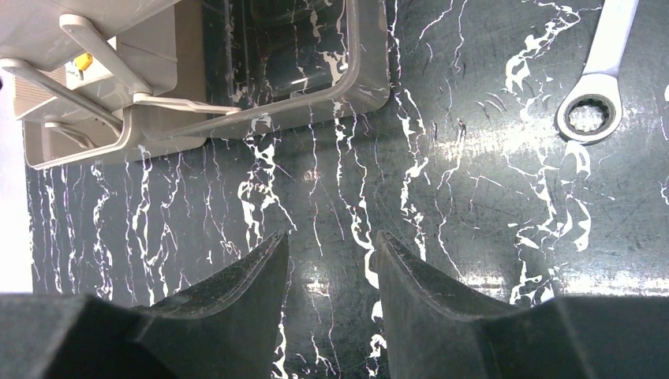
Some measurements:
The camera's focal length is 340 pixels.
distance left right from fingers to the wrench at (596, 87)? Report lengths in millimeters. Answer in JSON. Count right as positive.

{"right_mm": 182}

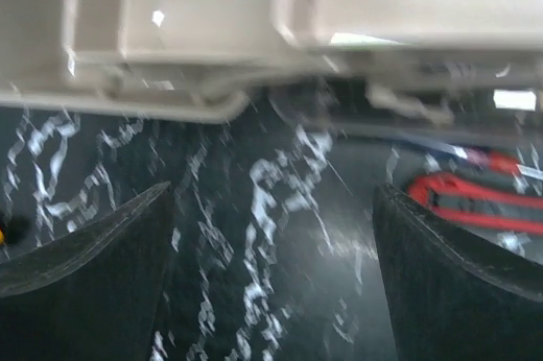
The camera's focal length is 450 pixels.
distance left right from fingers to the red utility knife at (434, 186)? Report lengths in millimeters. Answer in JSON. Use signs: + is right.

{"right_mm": 125}

